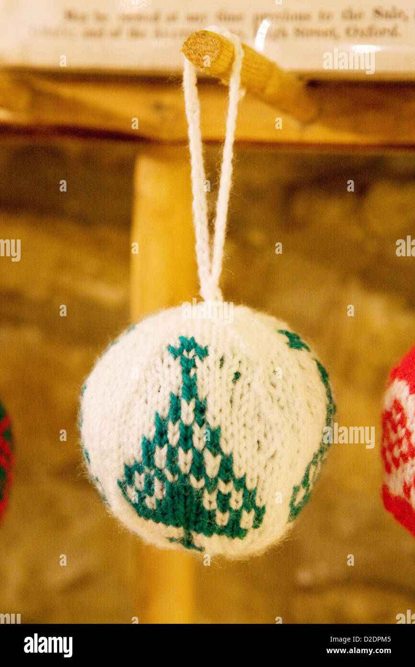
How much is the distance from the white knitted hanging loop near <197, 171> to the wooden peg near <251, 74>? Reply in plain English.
It comes to 3 cm.
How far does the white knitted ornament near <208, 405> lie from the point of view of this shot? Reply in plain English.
It's about 21 cm away.
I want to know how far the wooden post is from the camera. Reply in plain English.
Close to 31 cm.
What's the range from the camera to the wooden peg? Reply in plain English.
23 cm, roughly.
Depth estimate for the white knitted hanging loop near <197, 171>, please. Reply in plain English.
The white knitted hanging loop near <197, 171> sits about 23 cm away.
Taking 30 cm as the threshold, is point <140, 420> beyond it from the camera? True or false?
False
